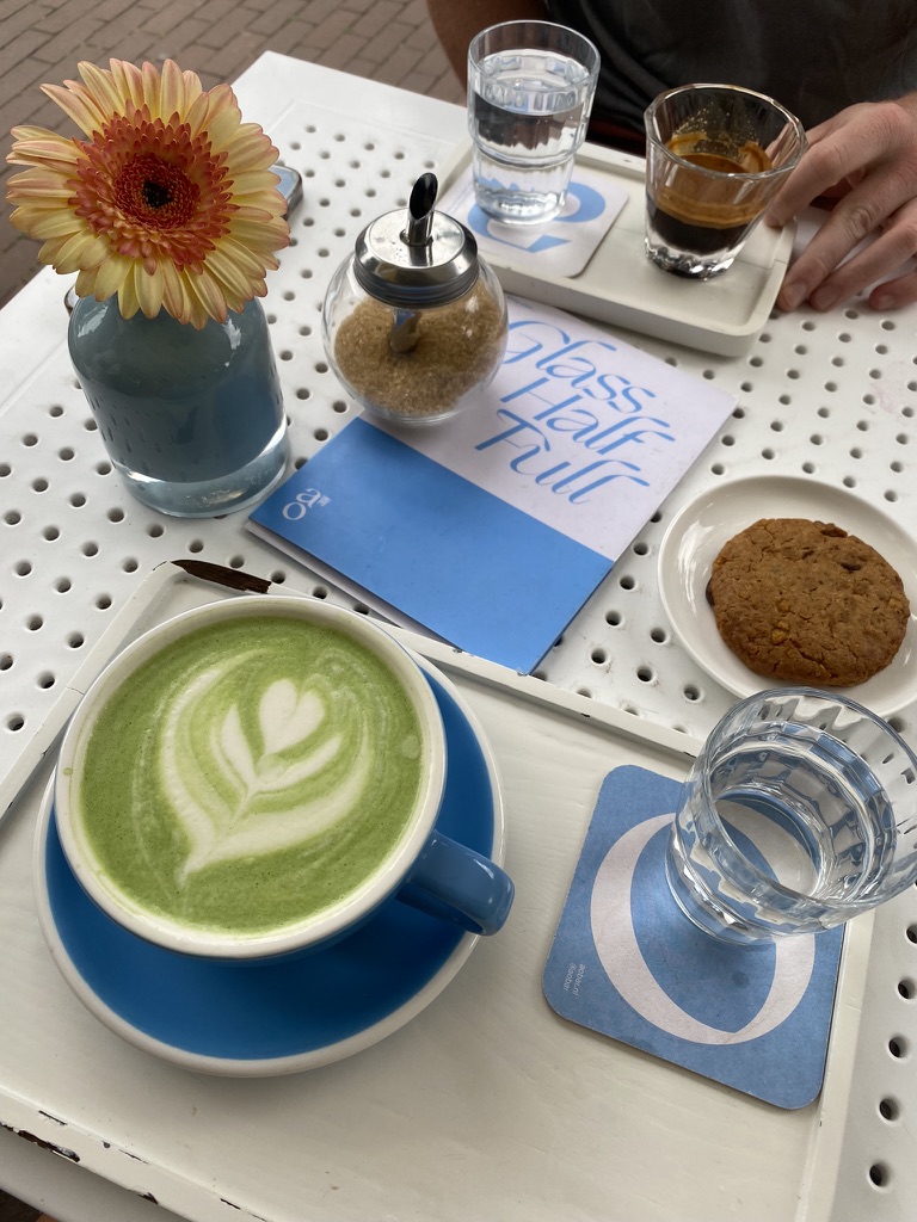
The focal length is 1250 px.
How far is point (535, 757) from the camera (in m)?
0.44
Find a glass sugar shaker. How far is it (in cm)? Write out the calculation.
Pixel: (414, 315)
Edges: (412, 423), (424, 173)
Size in pixels = √((424 − 412)² + (423 − 173)²) = 250 px
Real size ≈ 10.2 cm
Depth = focal length × real size ÷ size in pixels = 1250 × 10.2 ÷ 250 = 51.0 cm
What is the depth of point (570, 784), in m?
0.43
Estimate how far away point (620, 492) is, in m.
0.52
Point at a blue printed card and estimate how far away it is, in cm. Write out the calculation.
Pixel: (502, 489)
Edges: (321, 573), (714, 387)
Size in pixels = √((714 − 321)² + (573 − 387)²) = 435 px
Real size ≈ 18.0 cm
Depth = focal length × real size ÷ size in pixels = 1250 × 18.0 ÷ 435 = 51.7 cm
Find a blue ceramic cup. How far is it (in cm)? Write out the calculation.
Pixel: (263, 785)
Edges: (61, 746), (505, 874)
Size in pixels = √((505 − 61)² + (874 − 746)²) = 462 px
Real size ≈ 13.9 cm
Depth = focal length × real size ÷ size in pixels = 1250 × 13.9 ÷ 462 = 37.6 cm
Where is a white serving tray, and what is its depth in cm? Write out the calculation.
Pixel: (646, 283)
Edges: (441, 192), (770, 309)
Size in pixels = √((770 − 441)² + (309 − 192)²) = 349 px
Real size ≈ 16.2 cm
Depth = focal length × real size ÷ size in pixels = 1250 × 16.2 ÷ 349 = 58.0 cm
